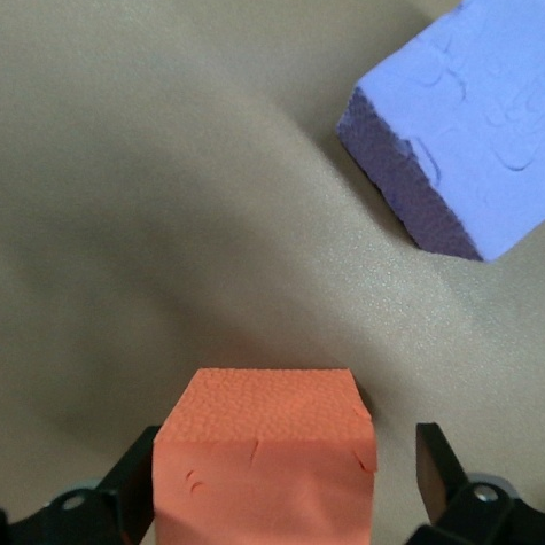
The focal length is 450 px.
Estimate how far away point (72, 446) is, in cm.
16.8
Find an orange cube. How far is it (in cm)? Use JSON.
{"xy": [266, 452], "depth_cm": 11.1}
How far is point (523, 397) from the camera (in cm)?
17.9
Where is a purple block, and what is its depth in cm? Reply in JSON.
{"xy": [508, 106], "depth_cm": 11.2}
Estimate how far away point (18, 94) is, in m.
0.156
